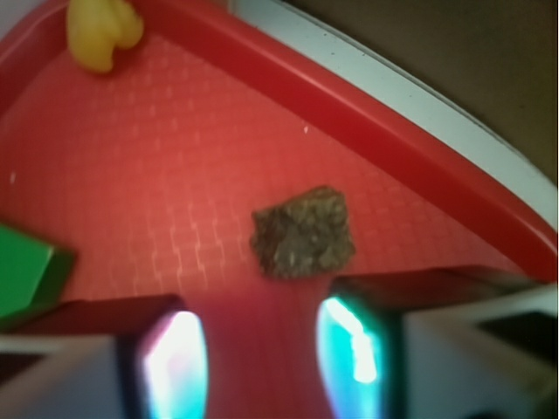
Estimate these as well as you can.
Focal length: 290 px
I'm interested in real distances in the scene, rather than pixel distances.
- What's the as-the-crow-flies distance from the spot at pixel (449, 223) to the spot at pixel (234, 41)? A rough figure will do. Reply in plain English.
- The 3D distance between the spot at pixel (449, 223) and the spot at pixel (234, 41) comes to 12cm.
- From where this photo was taken, how far away is the spot at pixel (234, 41)? A rough figure will do. Reply in plain English.
- The spot at pixel (234, 41) sits 12cm from the camera.
- depth from camera for the spot at pixel (106, 239)
A rough figure will do. Reply in plain English.
- Seen from the camera, the spot at pixel (106, 239) lies at a depth of 11cm.
